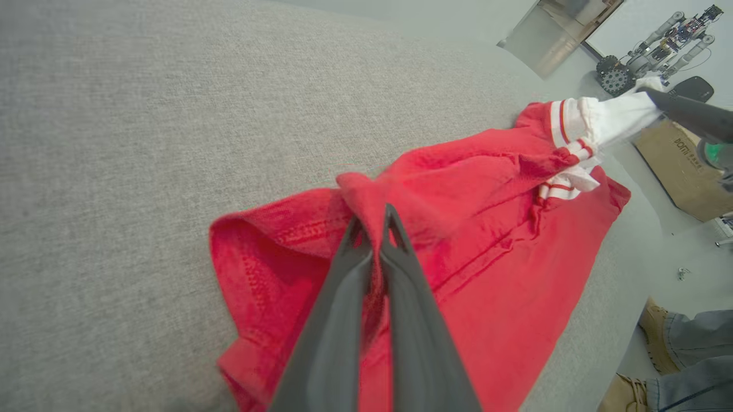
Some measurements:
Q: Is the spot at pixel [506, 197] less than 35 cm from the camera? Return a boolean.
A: true
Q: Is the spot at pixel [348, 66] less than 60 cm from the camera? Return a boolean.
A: true
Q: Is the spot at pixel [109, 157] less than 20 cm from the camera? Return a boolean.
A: true
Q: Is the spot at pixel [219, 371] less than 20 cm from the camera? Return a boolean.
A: true
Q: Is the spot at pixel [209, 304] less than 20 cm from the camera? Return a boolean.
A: true
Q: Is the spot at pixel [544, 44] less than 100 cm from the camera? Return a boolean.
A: false
